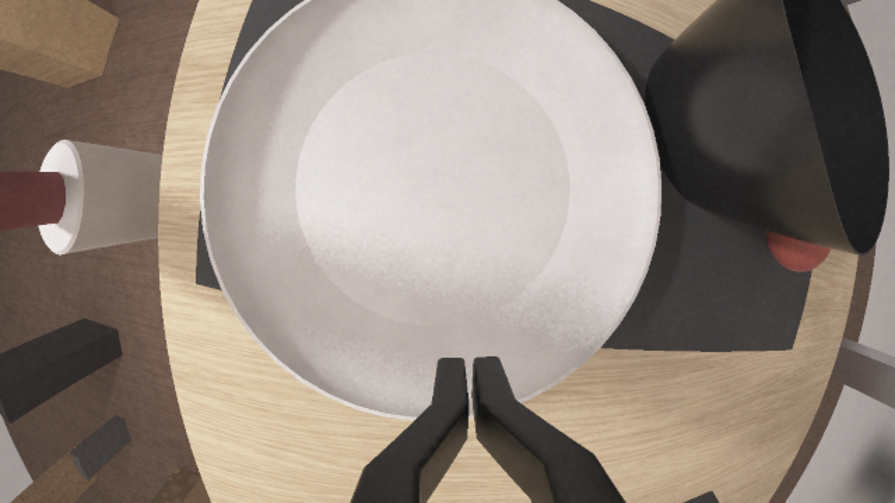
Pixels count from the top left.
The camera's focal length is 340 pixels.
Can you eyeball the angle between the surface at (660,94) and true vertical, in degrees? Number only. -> 11
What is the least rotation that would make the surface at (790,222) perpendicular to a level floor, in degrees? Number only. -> 5
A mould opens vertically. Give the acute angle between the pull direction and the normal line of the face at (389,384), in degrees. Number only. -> 33
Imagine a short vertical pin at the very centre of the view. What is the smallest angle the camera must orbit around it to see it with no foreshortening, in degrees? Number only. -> 81
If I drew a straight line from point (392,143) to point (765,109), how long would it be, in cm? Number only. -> 17.7
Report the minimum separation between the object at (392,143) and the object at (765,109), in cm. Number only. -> 1.4
